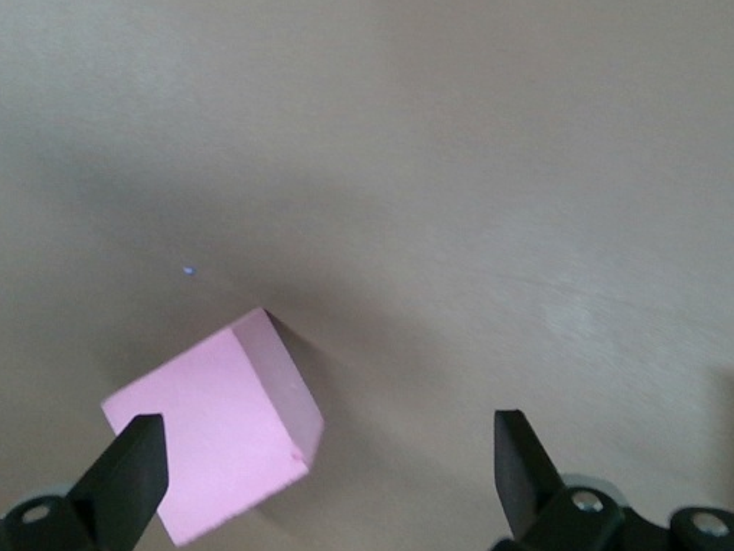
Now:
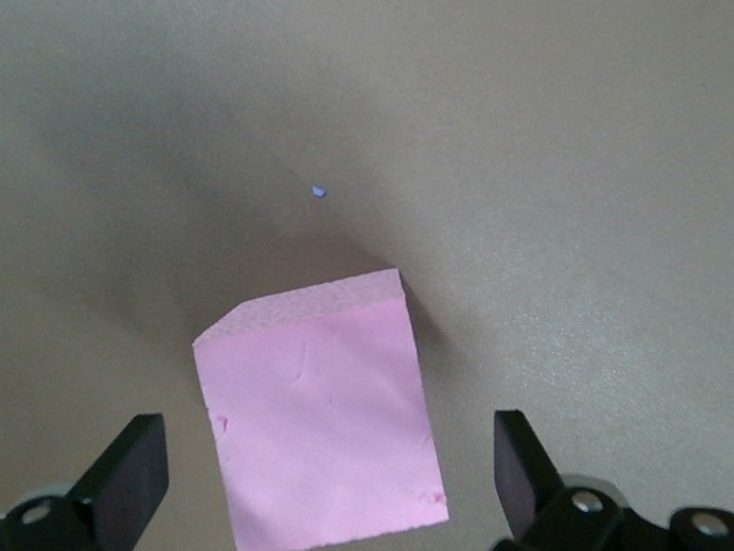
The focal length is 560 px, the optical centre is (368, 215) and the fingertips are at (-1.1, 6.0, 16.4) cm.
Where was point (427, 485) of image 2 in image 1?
[286, 450]
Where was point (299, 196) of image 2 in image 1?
[176, 278]
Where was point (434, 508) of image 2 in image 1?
[296, 465]
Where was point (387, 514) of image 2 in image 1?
[266, 479]
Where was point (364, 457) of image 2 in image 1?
[238, 445]
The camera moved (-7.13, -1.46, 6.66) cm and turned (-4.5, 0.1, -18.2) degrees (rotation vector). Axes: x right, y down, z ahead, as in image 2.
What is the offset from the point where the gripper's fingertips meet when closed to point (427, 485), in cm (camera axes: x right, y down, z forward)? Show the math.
Match in image 1: (286, 450)
Lens distortion: small
Without the rotation = (286, 450) rotated by (4.5, -0.1, 18.2) degrees = (227, 365)
Disparity in x = 227 - 427 = -200 px
Pixels from centre = 227 - 368 = -141 px
Depth = (focal length × move right - pixels from centre × move ahead) / disparity = (560 × (-7.13) - (-141) × 6.66) / (-200) = (-3992.8 - (-939.06)) / (-200) = -3053.74 / (-200) = 15.3 cm
Right of the camera = (x - centre x) × depth / focal length = (427 - 368) × 15.3 / 560 = 1.6 cm
Down from the camera = (y - centre y) × depth / focal length = (485 - 215) × 15.3 / 560 = 7.4 cm
Offset = (right, down, depth) - fingertips = (1.6, 7.4, 15.3) - (-1.1, 6.0, 16.4) = (2.7, 1.4, -1.1) cm
Would the fingertips close on that exact spot? maybe
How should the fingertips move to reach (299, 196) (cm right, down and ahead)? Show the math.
Match in image 1: (176, 278)
Lens distortion: small
Without the rotation = (176, 278) rotated by (4.5, -0.1, 18.2) degrees = (172, 171)
Disparity in x = 172 - 299 = -127 px
Pixels from centre = 172 - 368 = -196 px
Depth = (focal length × move right - pixels from centre × move ahead) / disparity = (560 × (-7.13) - (-196) × 6.66) / (-127) = (-3992.8 - (-1305.36)) / (-127) = -2687.44 / (-127) = 21.2 cm
Right of the camera = (x - centre x) × depth / focal length = (299 - 368) × 21.2 / 560 = -2.6 cm
Down from the camera = (y - centre y) × depth / focal length = (196 - 215) × 21.2 / 560 = -0.7 cm
Offset = (right, down, depth) - fingertips = (-2.6, -0.7, 21.2) - (-1.1, 6.0, 16.4) = (-1.5, -6.7, 4.8) cm
Would the fingertips close on that exact spot? no
